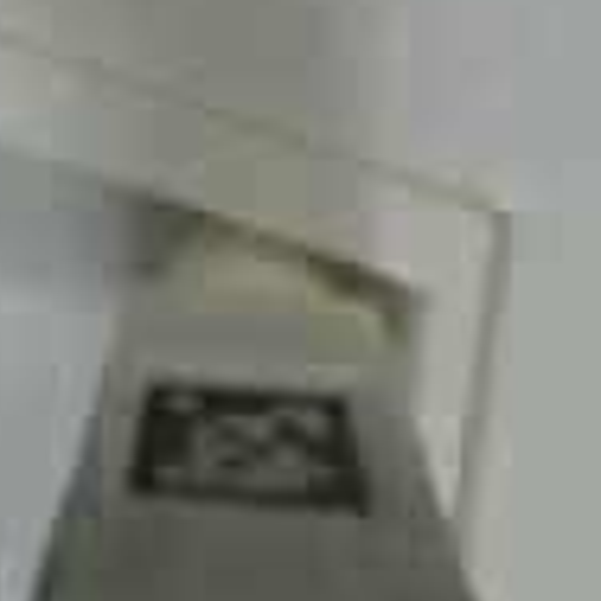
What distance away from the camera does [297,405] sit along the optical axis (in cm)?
9.8

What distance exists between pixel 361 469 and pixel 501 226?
1.69 inches

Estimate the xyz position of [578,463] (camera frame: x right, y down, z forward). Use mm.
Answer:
(34, 11, 127)

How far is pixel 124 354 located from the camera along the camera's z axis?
10.5 centimetres

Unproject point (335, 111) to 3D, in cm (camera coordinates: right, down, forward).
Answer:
(0.4, -1.3, 12.2)

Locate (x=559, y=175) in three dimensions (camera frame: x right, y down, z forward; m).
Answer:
(0.031, -0.008, 0.124)

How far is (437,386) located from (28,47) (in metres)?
0.055

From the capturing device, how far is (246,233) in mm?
131

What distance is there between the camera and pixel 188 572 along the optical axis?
2.81 inches

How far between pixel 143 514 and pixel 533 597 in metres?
0.066

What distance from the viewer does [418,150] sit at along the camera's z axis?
123 mm

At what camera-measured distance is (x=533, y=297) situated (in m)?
0.125

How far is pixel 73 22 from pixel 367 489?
54 mm

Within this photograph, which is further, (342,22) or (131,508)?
(342,22)

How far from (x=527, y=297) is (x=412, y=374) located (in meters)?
0.015

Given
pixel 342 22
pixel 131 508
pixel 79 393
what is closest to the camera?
pixel 131 508

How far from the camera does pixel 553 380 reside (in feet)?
0.414

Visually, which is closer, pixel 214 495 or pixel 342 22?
pixel 214 495

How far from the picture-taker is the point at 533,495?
12.7cm

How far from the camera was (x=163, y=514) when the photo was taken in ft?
0.256

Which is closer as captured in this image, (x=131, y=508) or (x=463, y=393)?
(x=131, y=508)

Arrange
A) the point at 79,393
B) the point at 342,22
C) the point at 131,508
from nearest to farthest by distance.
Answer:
the point at 131,508 < the point at 342,22 < the point at 79,393
